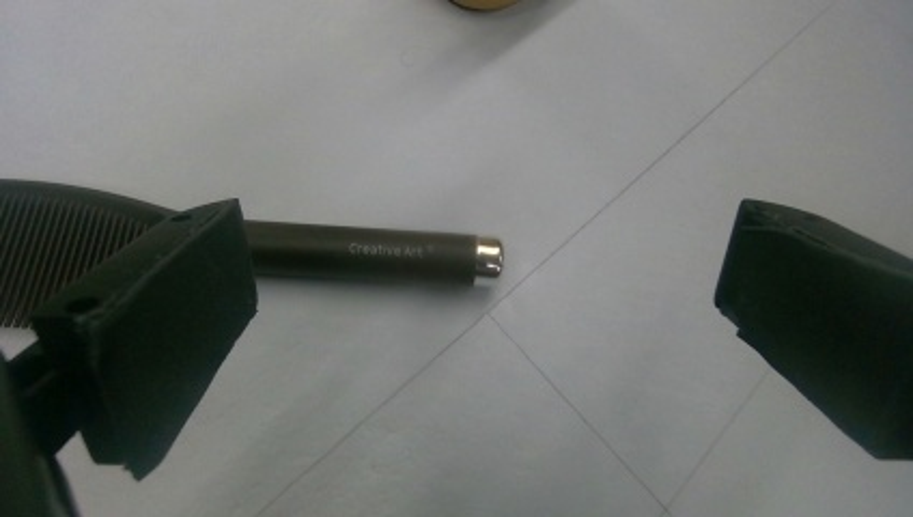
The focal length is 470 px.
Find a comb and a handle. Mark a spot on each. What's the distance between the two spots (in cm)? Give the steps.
Comb: at (67, 225), depth ≈ 15.9 cm
Handle: at (296, 250), depth ≈ 16.2 cm
Offset in the image plane ≈ 7.9 cm
Depth offset = 16.2 − 15.9 = 0.3 cm
Distance = √(offset in the image plane² + depth offset²) = √(7.9² + 0.3²) = 7.9 cm
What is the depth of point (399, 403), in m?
0.163
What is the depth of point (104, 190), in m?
0.173
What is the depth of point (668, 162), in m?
0.214
